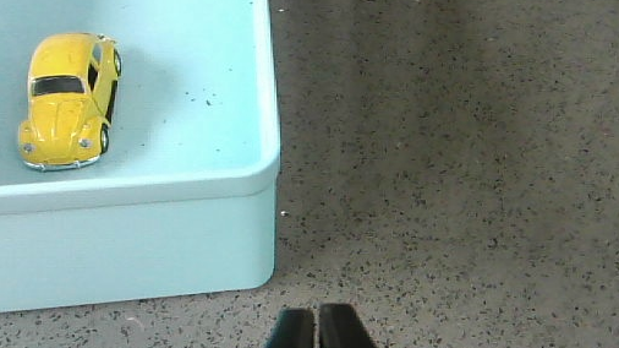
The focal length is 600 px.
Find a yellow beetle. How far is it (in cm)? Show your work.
Pixel: (76, 66)
Opposite edges: (58, 169), (81, 33)
Apparent size = sqrt((81 - 58)^2 + (169 - 33)^2) = 138 px
Physical size: about 8.5 cm
Depth = focal length * physical size / apparent size = 600 * 8.5 / 138 = 37.0 cm
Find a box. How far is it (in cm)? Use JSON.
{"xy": [171, 213], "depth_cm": 23.7}
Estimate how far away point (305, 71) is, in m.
0.41
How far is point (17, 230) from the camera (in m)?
0.24
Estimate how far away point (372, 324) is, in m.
0.29
